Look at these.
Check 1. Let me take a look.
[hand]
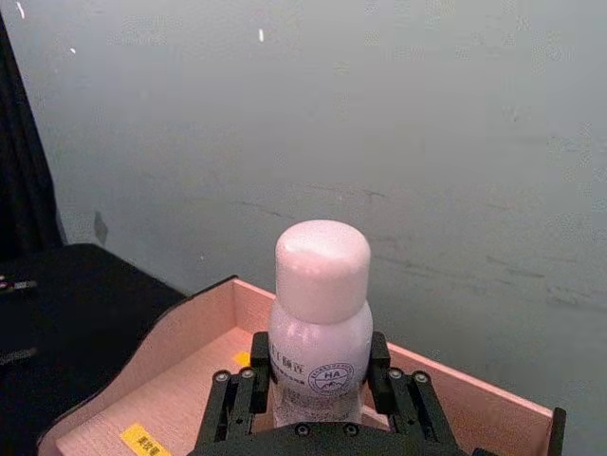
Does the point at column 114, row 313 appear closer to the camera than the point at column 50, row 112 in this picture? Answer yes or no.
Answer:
yes
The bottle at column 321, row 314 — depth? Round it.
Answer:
13 centimeters
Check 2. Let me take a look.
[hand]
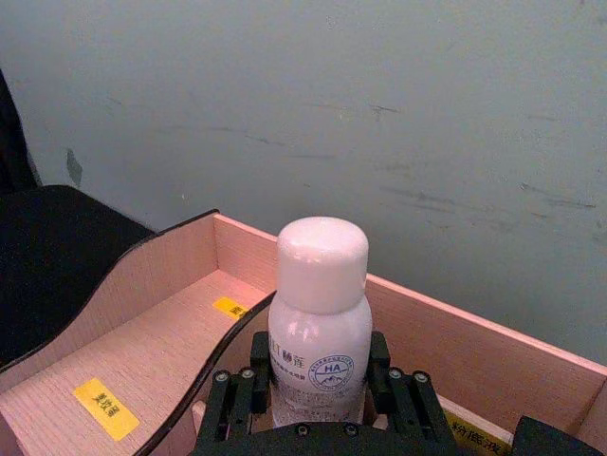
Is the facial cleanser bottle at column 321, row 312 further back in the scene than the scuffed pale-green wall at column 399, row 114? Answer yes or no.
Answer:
no
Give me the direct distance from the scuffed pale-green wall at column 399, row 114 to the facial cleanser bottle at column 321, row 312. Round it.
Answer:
19 centimeters
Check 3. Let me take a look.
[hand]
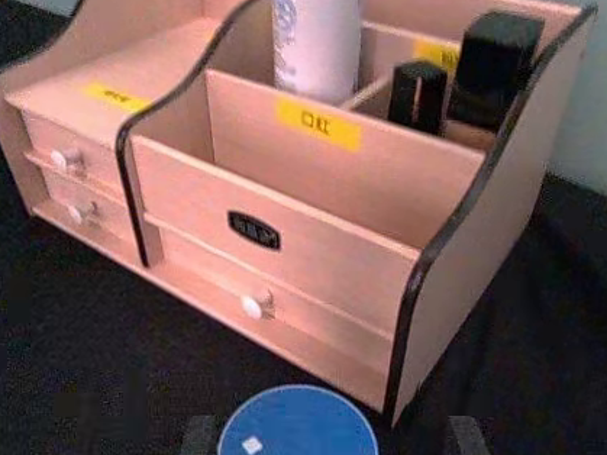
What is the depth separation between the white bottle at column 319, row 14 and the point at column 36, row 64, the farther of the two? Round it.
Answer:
8 centimeters
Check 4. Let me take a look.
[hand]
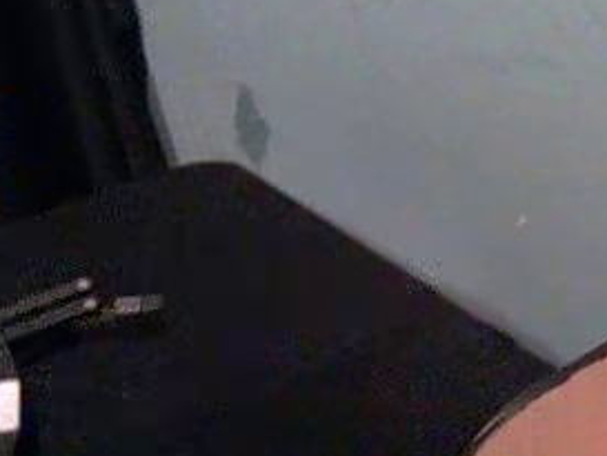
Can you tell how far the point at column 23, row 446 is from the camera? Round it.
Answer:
30 centimeters
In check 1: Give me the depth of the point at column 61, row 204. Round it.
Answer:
87 centimeters
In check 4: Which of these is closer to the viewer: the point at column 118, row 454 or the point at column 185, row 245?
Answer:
the point at column 118, row 454
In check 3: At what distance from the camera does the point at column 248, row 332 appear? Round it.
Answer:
29 centimeters
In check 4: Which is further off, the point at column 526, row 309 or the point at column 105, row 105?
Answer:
the point at column 105, row 105
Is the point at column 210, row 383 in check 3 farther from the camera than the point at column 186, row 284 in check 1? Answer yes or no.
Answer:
no
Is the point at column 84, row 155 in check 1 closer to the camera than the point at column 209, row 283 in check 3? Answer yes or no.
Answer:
no
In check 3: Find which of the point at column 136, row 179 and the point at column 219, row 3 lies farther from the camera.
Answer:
the point at column 219, row 3
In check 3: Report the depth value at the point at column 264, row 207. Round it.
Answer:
25 centimeters
